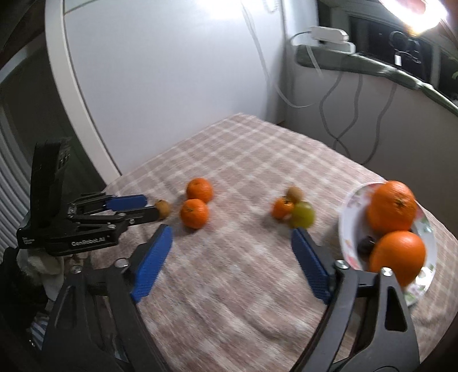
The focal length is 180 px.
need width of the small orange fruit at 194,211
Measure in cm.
around 3.6 cm
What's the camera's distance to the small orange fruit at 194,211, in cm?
around 21.0 cm
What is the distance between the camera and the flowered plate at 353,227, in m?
around 0.172 m
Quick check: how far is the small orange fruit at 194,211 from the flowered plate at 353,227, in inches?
around 7.9 in
